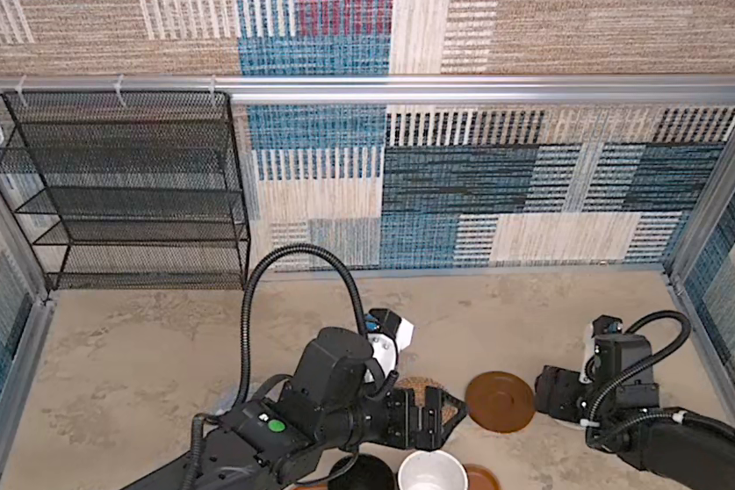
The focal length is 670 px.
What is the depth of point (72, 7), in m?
0.872
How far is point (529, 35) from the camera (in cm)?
92.4
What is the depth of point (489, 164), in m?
1.099
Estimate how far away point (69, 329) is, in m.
1.163
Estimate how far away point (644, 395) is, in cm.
75.5
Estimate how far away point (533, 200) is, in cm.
116.0
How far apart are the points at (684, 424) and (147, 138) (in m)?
0.841
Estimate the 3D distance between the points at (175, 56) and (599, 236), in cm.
78.9
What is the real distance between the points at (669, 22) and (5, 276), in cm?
110.9
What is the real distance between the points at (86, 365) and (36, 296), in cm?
23.6
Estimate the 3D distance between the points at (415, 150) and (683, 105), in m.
0.409
